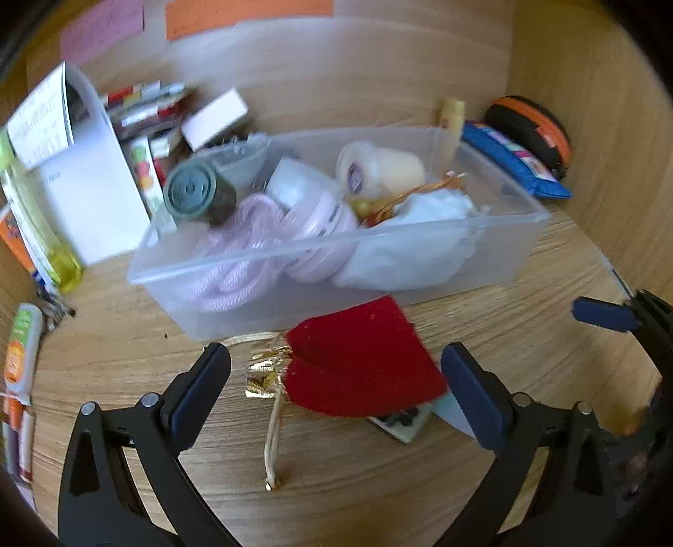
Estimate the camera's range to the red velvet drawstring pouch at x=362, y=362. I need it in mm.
That's 116mm.
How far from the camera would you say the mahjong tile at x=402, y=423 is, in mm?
The mahjong tile at x=402, y=423 sits about 110mm away.
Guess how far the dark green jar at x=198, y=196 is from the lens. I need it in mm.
Estimated at 142mm.
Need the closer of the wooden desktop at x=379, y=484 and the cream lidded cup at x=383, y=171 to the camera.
That's the wooden desktop.
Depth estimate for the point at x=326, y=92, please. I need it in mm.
It's about 281mm away.
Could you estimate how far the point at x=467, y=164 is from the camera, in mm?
Approximately 200mm.
